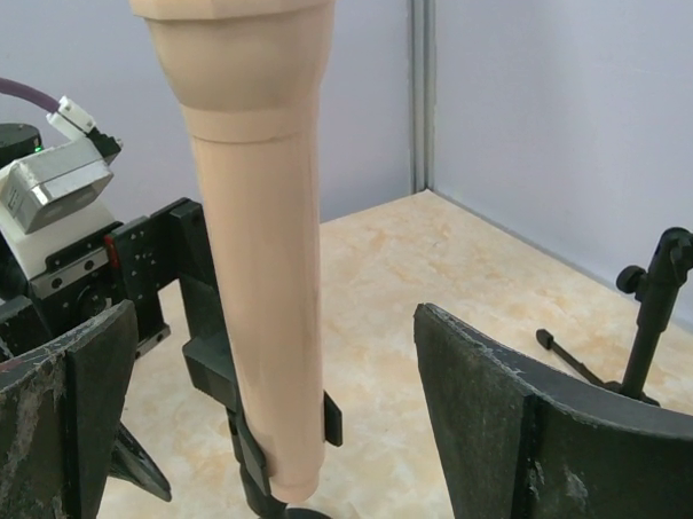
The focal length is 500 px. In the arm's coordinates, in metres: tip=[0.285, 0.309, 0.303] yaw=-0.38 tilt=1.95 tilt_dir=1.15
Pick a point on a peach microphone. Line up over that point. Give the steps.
Peach microphone: pixel (259, 233)
Where the gripper would land: (275, 315)
Offset right in the image ≈ -0.001 m
Offset up in the image ≈ -0.002 m
Image right, in the arm's axes = (cos(yaw), sin(yaw)) = (cos(-0.38), sin(-0.38)) = (0.929, -0.371)
Image up, in the arm's axes = (-sin(yaw), cos(yaw)) = (0.371, 0.929)
Move = offset right · image right + offset up · image up = -0.001 · (0.929, -0.371) + (-0.002) · (0.371, 0.929) = (-0.002, -0.001) m
New position = tip + move = (0.285, 0.309) + (-0.002, -0.001) = (0.283, 0.308) m
Distance to move = √((-0.002)² + (-0.001)²) = 0.002 m
Already lined up (within 0.02 m)? 0.002 < 0.02, so yes
